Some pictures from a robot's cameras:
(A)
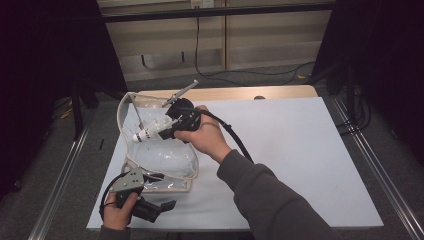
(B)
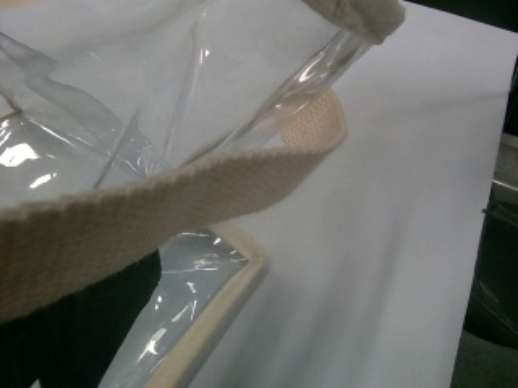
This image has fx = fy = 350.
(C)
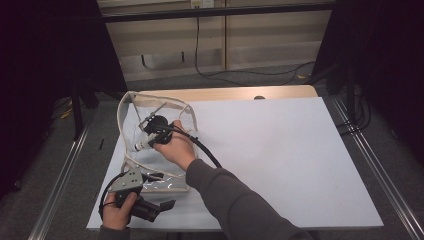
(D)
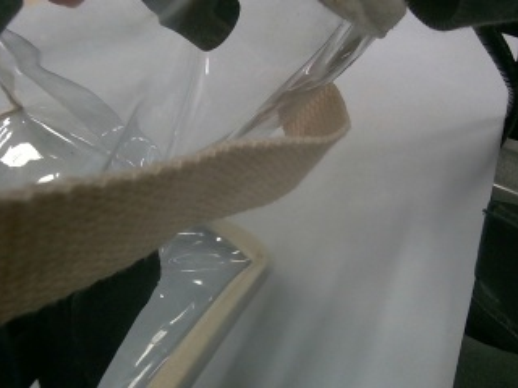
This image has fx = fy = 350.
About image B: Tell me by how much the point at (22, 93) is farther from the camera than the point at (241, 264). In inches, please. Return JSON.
{"result_in": 3.9}

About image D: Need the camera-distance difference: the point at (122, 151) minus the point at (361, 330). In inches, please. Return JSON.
{"result_in": 3.1}

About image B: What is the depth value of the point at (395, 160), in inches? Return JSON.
{"result_in": 10.6}

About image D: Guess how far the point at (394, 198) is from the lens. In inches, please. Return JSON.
{"result_in": 9.5}

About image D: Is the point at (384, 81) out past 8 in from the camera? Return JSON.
{"result": true}

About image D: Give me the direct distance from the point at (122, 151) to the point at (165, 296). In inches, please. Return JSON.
{"result_in": 4.8}

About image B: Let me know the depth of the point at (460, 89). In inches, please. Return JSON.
{"result_in": 14.0}

